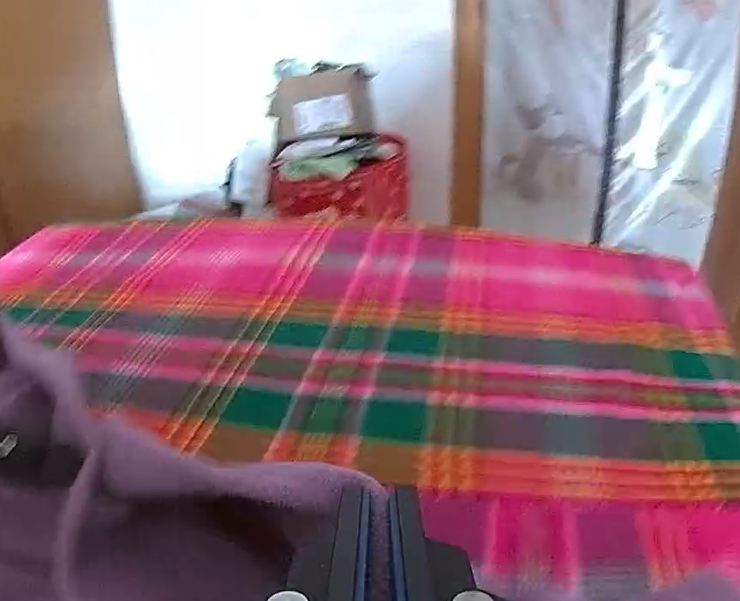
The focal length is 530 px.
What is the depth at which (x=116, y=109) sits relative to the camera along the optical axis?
1347mm

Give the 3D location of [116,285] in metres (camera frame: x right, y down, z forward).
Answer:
(-0.231, -0.018, 0.442)

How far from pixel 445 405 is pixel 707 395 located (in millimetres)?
175

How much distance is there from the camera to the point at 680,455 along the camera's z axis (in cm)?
24.5

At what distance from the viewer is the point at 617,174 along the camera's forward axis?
1471 millimetres

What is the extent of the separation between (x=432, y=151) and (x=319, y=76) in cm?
34.3

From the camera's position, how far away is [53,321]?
1.301 feet

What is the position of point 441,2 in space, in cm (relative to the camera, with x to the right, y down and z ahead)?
(16.3, -71.2, 110.1)

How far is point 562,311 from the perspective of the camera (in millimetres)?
375

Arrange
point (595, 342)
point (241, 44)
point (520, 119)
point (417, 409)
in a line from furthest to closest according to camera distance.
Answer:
point (520, 119) → point (241, 44) → point (595, 342) → point (417, 409)

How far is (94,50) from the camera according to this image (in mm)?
1203

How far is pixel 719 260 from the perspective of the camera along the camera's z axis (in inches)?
52.87

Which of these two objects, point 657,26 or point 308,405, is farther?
point 657,26

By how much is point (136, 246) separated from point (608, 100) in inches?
54.36

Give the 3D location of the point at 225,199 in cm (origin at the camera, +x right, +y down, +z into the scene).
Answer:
(-41.1, -29.6, 145.7)

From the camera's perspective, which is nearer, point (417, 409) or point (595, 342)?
point (417, 409)

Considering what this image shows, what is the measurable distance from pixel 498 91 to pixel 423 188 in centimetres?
40.2

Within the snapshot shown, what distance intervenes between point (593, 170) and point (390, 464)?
148.2cm

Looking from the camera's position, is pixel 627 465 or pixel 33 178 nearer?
pixel 627 465

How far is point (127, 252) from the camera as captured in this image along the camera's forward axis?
1.643 ft

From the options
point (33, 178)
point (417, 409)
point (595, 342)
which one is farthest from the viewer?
point (33, 178)

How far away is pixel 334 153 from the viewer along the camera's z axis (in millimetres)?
1151

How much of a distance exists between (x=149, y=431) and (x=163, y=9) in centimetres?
135.8
